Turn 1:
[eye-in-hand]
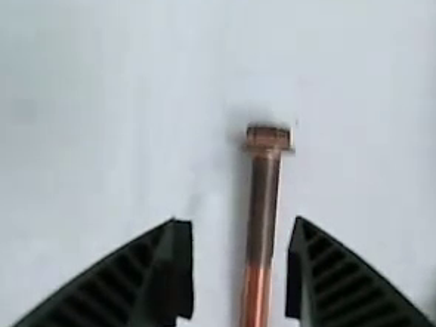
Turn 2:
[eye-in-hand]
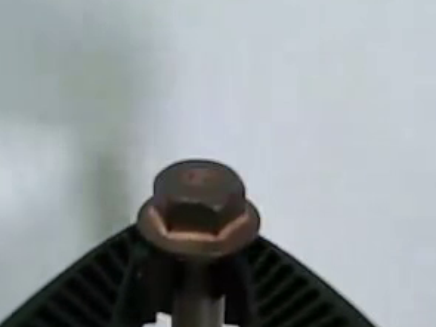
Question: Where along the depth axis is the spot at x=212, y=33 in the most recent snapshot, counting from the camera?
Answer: 0.135 m.

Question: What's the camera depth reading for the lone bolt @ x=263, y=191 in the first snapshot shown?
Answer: 0.228 m.

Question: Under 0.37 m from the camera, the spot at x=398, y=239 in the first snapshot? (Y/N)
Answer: Y.

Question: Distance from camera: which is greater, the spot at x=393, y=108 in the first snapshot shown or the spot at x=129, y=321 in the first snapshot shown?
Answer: The spot at x=393, y=108 in the first snapshot shown.

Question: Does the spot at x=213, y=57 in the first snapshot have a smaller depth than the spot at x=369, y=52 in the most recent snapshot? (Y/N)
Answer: N.

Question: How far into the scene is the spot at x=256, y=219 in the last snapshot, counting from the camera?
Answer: 0.117 m.

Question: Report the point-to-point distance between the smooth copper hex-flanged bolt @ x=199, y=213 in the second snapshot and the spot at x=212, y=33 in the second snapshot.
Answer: 0.042 m.

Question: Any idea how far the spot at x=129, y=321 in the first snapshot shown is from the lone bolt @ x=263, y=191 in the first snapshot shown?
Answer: 0.127 m.

